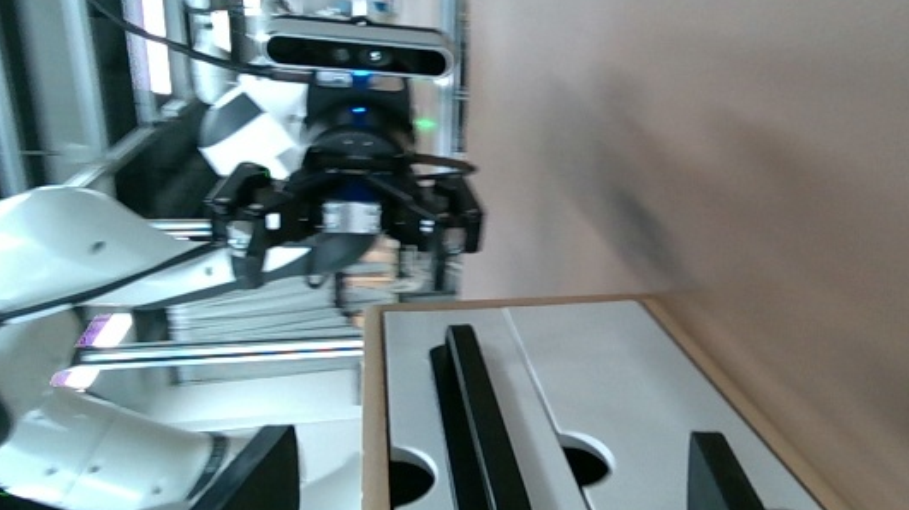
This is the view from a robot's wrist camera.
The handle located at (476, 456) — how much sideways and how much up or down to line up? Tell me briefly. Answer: Approximately 0.5 inches left and 2.0 inches down.
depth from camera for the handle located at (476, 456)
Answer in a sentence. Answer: It's roughly 10.2 inches from the lens.
